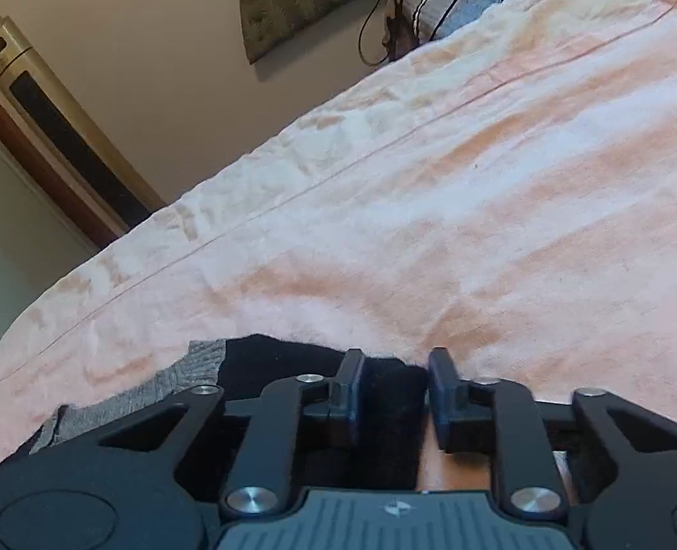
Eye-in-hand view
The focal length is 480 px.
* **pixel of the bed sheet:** (x=628, y=202)
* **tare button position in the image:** not found
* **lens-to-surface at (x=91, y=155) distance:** 100.2 centimetres
